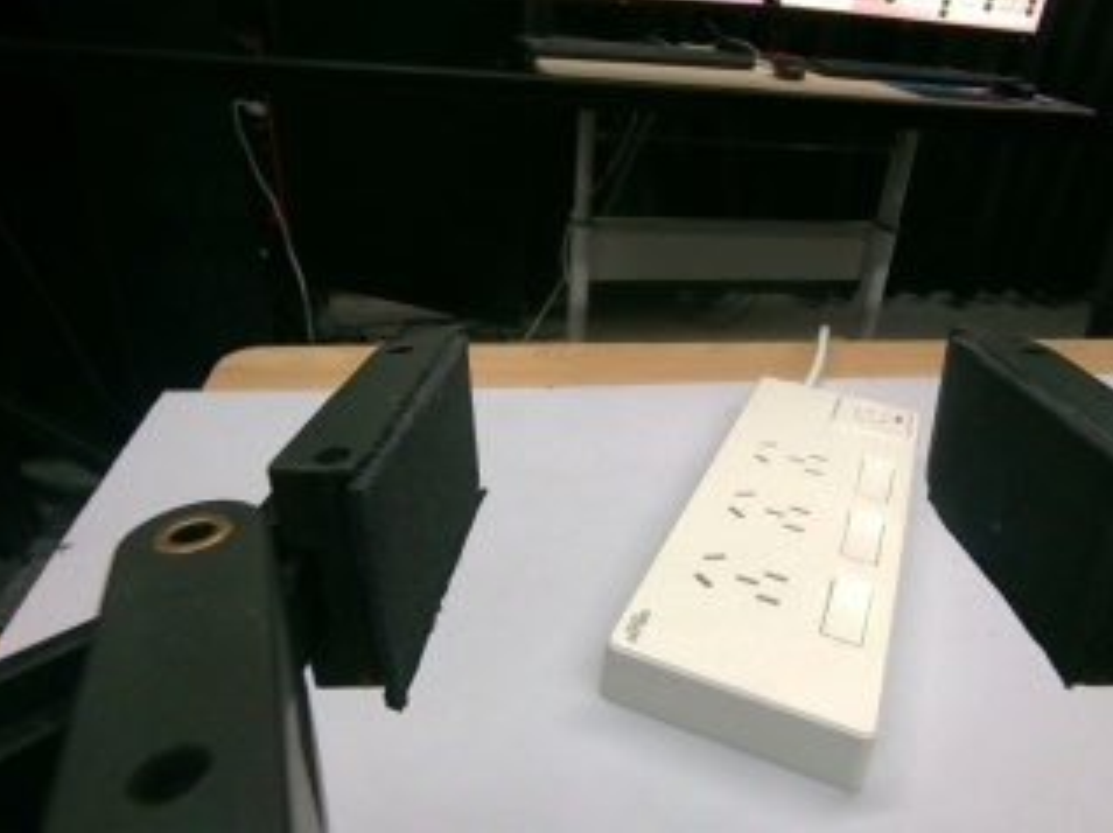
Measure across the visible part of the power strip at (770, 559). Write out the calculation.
Real span ≈ 8.4 cm
Edges: (678, 525), (894, 606)
Span in the image = √((894 - 678)² + (606 - 525)²) = 231 px
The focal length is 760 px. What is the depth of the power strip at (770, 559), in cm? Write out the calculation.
Depth = focal length · real span / span in the image = 760 · 8.4 / 231 = 27.6 cm
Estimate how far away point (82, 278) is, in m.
1.16
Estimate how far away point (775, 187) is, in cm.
216.3
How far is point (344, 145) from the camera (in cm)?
188.1
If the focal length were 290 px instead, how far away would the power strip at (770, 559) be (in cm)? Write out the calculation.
Depth = focal length · real span / span in the image = 290 · 8.4 / 231 = 10.5 cm
